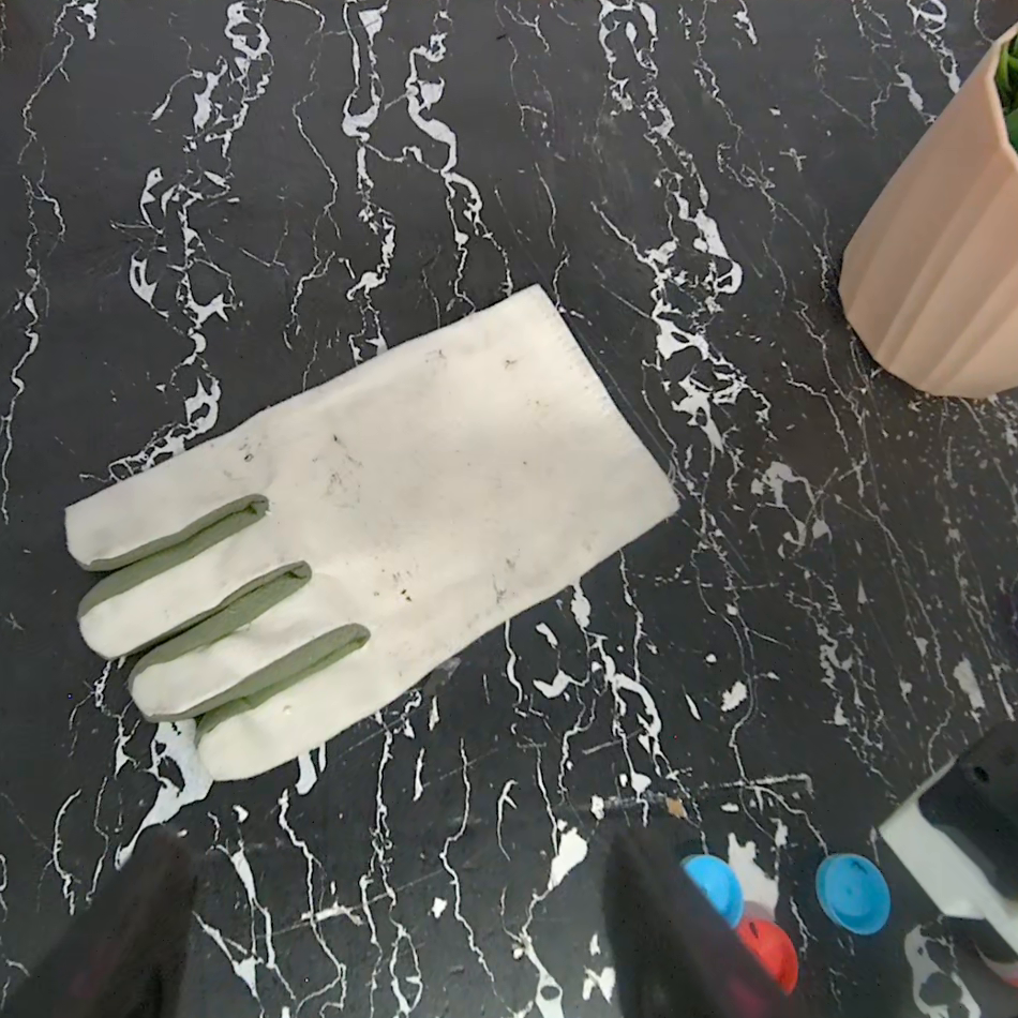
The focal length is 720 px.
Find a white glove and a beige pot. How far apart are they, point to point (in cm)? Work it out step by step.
White glove: at (410, 500), depth ≈ 32.7 cm
Beige pot: at (989, 296), depth ≈ 30.3 cm
Offset across the image ≈ 25.8 cm
Depth offset = 32.7 − 30.3 = 2.4 cm
Total distance = √(offset across the image² + depth offset²) = √(25.8² + 2.4²) = 25.9 cm
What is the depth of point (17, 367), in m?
0.34
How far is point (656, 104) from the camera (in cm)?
43.5
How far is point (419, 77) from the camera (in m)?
0.43
